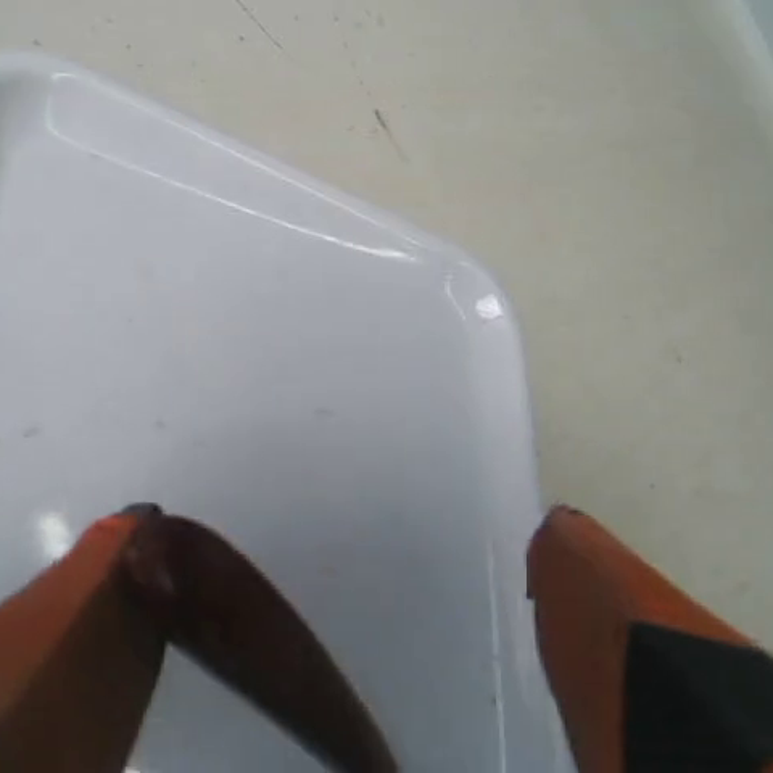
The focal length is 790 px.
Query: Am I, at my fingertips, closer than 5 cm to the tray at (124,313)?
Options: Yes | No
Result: No
